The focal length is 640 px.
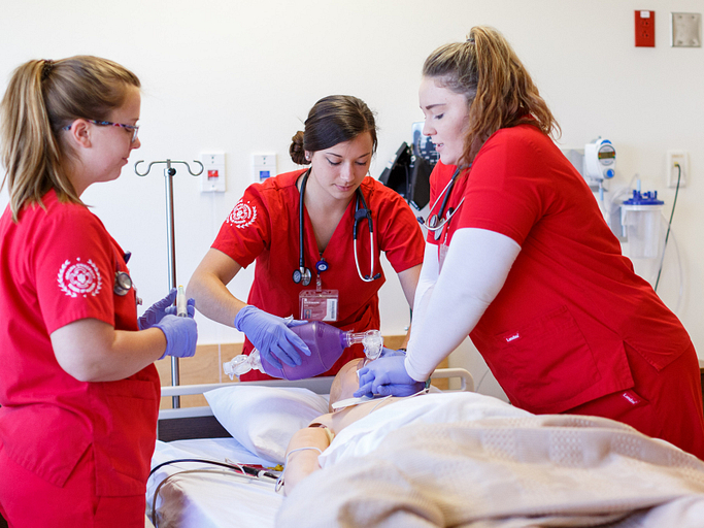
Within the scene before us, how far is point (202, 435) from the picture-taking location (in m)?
1.88

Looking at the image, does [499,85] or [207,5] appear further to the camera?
[207,5]

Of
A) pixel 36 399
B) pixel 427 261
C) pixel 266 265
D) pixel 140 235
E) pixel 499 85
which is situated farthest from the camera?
pixel 140 235

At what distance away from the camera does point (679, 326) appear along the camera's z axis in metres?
1.23

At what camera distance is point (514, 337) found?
121 centimetres

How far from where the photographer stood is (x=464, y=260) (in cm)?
112

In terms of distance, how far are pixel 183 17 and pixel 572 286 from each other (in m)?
2.10

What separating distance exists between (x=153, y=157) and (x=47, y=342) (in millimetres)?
1741

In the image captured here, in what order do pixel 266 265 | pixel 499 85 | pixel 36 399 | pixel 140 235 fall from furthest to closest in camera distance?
pixel 140 235
pixel 266 265
pixel 499 85
pixel 36 399

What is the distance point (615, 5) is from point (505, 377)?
7.96ft

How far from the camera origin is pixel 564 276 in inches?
46.3

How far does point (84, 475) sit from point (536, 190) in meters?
0.89

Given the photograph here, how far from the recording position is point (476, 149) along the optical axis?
129cm

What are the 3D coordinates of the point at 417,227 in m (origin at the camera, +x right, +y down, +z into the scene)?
(0.21, -0.12, 2.01)

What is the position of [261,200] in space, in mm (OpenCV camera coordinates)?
(-270, -189, 1896)

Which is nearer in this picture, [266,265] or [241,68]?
[266,265]

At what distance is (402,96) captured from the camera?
2841mm

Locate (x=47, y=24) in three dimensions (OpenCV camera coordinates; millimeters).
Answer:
(-1206, -950, 2519)

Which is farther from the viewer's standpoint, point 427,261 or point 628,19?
point 628,19

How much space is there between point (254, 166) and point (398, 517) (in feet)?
7.09

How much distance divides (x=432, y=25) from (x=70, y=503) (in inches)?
97.4

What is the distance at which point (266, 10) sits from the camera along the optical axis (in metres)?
2.69

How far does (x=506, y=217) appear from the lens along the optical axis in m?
1.10
